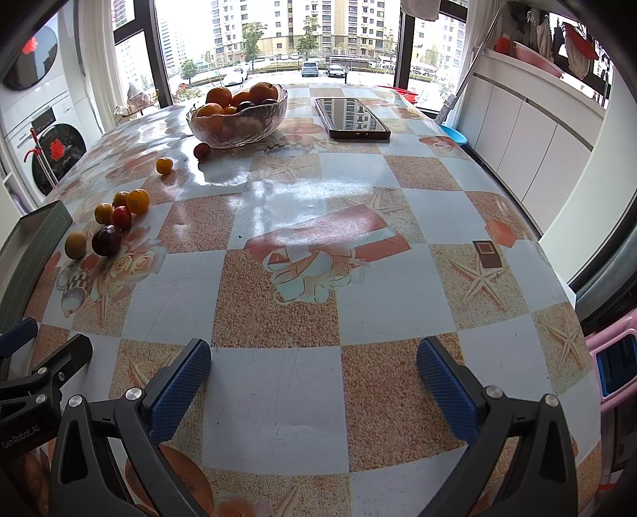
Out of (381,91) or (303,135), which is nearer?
(303,135)

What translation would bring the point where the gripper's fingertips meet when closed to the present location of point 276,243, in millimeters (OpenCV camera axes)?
(-24, -55, 24)

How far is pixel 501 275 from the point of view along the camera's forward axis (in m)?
0.134

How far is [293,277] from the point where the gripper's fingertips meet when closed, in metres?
0.036

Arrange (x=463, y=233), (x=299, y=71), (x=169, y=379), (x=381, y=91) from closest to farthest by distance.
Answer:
(x=169, y=379), (x=463, y=233), (x=381, y=91), (x=299, y=71)

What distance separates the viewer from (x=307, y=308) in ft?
0.416

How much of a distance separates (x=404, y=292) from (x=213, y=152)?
0.245 m

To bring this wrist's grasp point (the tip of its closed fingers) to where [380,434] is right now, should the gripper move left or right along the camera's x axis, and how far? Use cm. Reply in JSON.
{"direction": "right", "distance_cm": 2.9}

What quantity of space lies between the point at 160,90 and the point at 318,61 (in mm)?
2654

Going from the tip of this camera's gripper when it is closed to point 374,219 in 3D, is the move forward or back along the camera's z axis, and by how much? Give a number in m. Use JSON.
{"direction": "forward", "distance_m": 0.036}

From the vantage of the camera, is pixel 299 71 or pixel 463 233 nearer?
pixel 463 233

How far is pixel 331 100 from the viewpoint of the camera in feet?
1.056

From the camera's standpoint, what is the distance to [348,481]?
0.248 ft

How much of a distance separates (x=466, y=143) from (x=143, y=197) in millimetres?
1911

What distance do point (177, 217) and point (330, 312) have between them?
0.143 m

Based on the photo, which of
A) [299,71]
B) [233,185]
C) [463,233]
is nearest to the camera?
[463,233]

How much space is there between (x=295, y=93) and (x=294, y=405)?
1.648ft

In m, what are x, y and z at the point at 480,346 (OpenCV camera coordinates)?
(0.093, 0.042, 0.108)

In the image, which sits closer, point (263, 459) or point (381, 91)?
point (263, 459)

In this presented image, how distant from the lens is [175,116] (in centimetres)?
37.1

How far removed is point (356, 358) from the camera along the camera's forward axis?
0.363 feet

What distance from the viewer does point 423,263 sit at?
0.468 feet

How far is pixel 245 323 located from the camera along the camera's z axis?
122mm

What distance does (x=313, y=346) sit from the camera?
0.377ft

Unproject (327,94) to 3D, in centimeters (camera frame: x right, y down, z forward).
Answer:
(2.9, -33.6, 37.4)

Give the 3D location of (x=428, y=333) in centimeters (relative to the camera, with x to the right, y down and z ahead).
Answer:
(6.1, 3.2, 11.6)

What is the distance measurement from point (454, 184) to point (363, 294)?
0.157 meters
